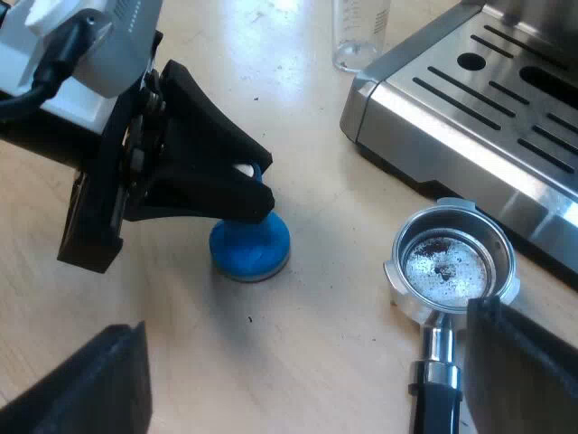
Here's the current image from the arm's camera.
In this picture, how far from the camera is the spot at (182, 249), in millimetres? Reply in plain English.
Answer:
Along the camera's viewing axis, the spot at (182, 249) is 358 millimetres out.
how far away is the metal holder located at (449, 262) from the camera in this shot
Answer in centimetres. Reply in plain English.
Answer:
The metal holder located at (449, 262) lies at roughly 29.4 centimetres from the camera.
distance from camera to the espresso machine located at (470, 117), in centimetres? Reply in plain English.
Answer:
From the lens, the espresso machine located at (470, 117) is about 34.1 centimetres away.
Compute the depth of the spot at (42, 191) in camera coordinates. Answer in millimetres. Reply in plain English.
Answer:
From the viewpoint of this photo, the spot at (42, 191) is 389 millimetres away.
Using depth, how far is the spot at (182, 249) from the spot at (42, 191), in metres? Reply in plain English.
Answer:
The vector from the spot at (182, 249) to the spot at (42, 191) has a length of 0.115 metres.
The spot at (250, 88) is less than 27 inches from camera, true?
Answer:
Yes
